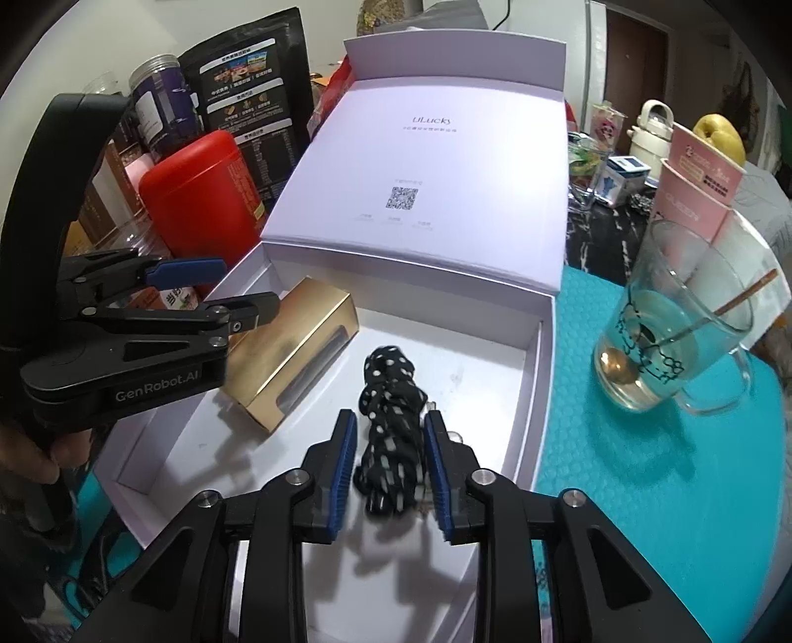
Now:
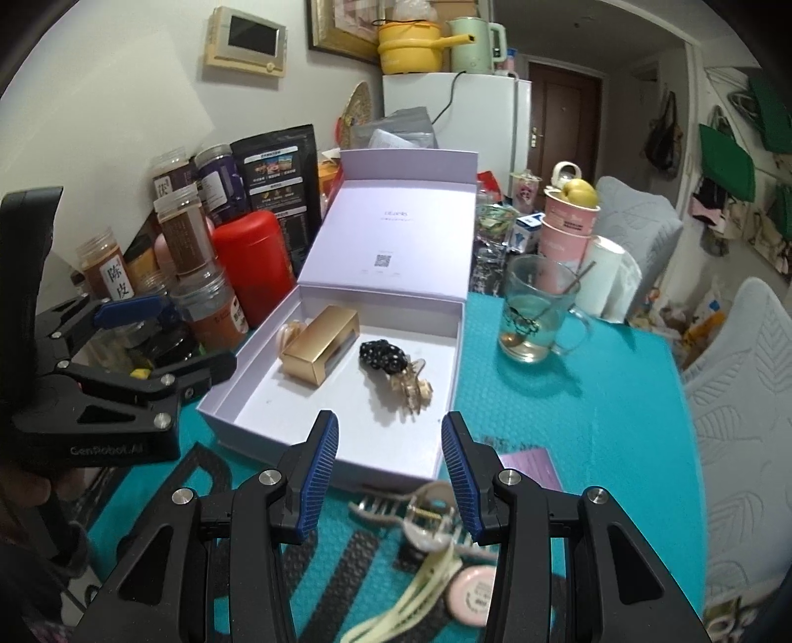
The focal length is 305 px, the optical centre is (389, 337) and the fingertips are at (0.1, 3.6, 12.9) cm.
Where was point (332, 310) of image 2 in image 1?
[308, 288]
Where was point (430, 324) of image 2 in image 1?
[484, 322]
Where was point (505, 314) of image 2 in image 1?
[619, 318]
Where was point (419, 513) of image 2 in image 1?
out of view
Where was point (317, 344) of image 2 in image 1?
[273, 354]
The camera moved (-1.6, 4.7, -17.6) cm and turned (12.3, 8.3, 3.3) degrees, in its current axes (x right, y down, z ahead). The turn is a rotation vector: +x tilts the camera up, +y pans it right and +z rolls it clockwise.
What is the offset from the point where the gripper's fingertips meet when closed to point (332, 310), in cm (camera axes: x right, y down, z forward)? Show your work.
In image 1: (308, 288)
Lens distortion: small
With the camera's turn undone = (308, 288) rotated by (-12.3, -8.3, -3.3) degrees = (258, 359)
Parallax in x = 258 - 332 = -74 px
Pixels from centre = 258 - 389 = -131 px
Depth = (focal length * move right - pixels from centre * move ahead) / parallax = (305 * (-1.6) - (-131) * (-17.6)) / (-74) = (-488 - 2305.6) / (-74) = -2793.6 / (-74) = 37.8 cm
Right of the camera = (x - centre x) * depth / focal length = (332 - 389) * 37.8 / 305 = -7.1 cm
Down from the camera = (y - centre y) * depth / focal length = (310 - 337) * 37.8 / 305 = -3.3 cm
Offset = (right, down, depth) - fingertips = (-7.1, -3.3, 37.8) - (0.1, 3.6, 12.9) = (-7.2, -6.9, 24.9) cm
Would the fingertips close on that exact spot? no
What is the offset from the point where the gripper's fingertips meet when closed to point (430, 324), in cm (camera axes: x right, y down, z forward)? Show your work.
In image 1: (484, 322)
Lens distortion: small
With the camera's turn undone = (484, 322) rotated by (-12.3, -8.3, -3.3) degrees = (439, 383)
Parallax in y = 383 - 324 = 59 px
Pixels from centre = 383 - 337 = 46 px
Depth = (focal length * move down - pixels from centre * move ahead) / parallax = (305 * 4.7 - 46 * (-17.6)) / 59 = (1433.5 - (-809.6)) / 59 = 2243.1 / 59 = 38.0 cm
Right of the camera = (x - centre x) * depth / focal length = (430 - 389) * 38.0 / 305 = 5.1 cm
Down from the camera = (y - centre y) * depth / focal length = (324 - 337) * 38.0 / 305 = -1.6 cm
Offset = (right, down, depth) - fingertips = (5.1, -1.6, 38.0) - (0.1, 3.6, 12.9) = (5.0, -5.2, 25.1) cm
Would the fingertips close on that exact spot? no
